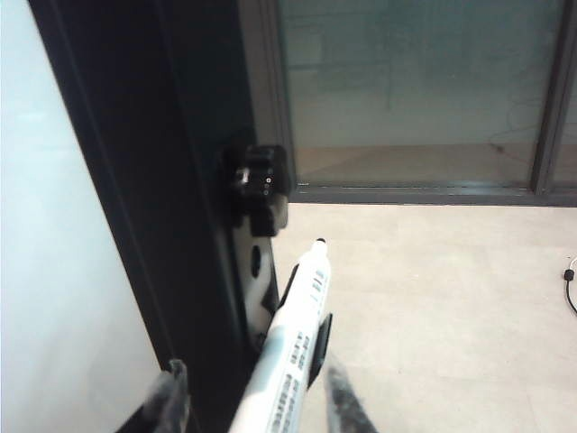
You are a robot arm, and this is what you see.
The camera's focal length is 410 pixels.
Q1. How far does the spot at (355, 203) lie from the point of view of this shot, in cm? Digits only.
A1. 193.6

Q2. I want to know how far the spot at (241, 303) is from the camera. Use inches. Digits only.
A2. 4.1

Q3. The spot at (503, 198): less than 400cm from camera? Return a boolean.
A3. true

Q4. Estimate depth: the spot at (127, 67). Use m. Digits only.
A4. 0.075

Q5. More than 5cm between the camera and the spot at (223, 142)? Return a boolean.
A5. true

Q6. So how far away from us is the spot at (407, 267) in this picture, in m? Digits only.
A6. 1.511

